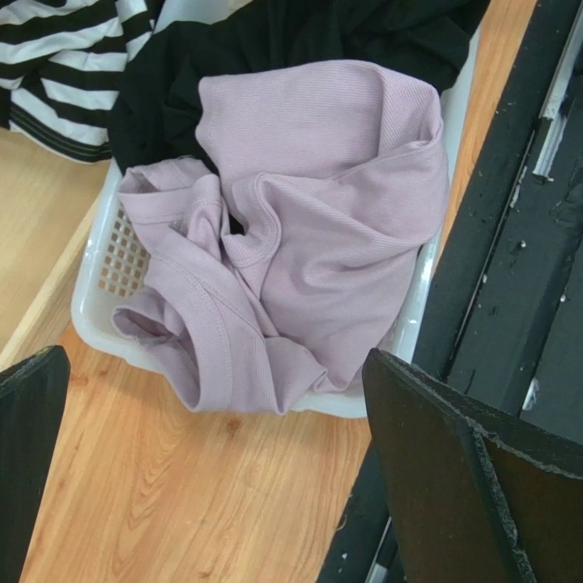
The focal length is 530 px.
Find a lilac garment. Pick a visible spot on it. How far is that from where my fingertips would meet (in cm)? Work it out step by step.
Where the fingertips would meet: at (215, 363), depth ≈ 14.9 cm
Lilac garment: at (259, 314), depth ≈ 37.0 cm
Forward = object depth - fingertip depth = 37.0 - 14.9 = 22.1 cm
Right of the fingertips ≈ 3.0 cm
Down from the fingertips ≈ -0.6 cm
Total distance = √(forward² + right² + down²) = √(22.1² + 3.0² + (-0.6)²) = 22.3 cm
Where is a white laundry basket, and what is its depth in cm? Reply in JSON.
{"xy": [115, 264], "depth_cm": 45.3}
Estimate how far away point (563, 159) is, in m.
0.455
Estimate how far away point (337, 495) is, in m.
0.448
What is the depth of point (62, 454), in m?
0.516
